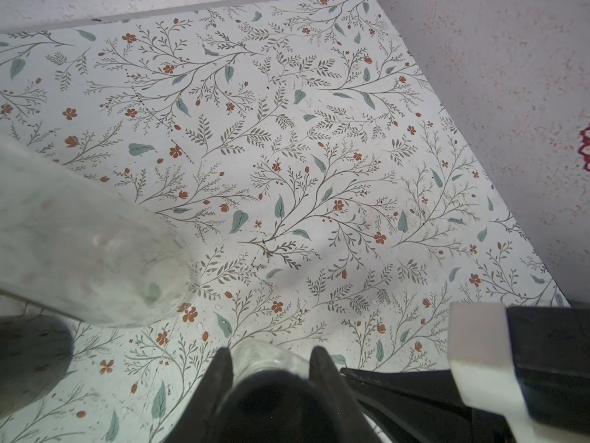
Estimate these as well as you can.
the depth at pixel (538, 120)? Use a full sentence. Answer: The estimated depth of pixel (538, 120) from the camera is 44 centimeters.
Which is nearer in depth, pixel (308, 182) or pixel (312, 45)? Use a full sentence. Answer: The nearer to the camera, of pixel (308, 182) and pixel (312, 45), is pixel (308, 182).
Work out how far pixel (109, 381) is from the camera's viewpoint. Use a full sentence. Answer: Pixel (109, 381) has a depth from the camera of 24 centimeters.
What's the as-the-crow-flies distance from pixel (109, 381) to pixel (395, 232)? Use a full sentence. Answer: The distance separating pixel (109, 381) and pixel (395, 232) is roughly 39 centimeters.
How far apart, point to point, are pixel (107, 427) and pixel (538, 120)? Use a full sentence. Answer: The vector from pixel (107, 427) to pixel (538, 120) has a length of 71 centimeters.
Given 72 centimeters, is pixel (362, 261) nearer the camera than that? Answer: Yes.
